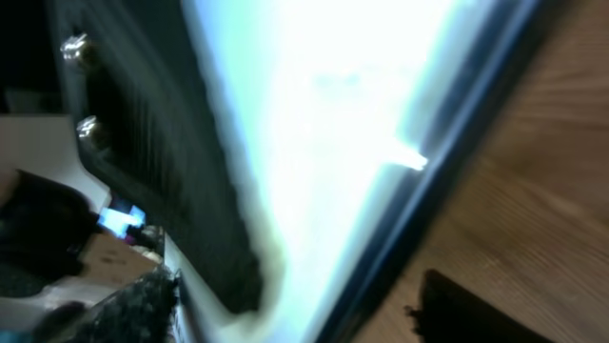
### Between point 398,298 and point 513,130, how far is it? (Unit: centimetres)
23.6 centimetres

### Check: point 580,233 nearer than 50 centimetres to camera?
Yes

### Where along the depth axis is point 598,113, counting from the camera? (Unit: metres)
0.278 metres

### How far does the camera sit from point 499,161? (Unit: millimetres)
338 millimetres

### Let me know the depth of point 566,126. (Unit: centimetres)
29.5 centimetres

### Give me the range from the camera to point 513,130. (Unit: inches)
13.4 inches

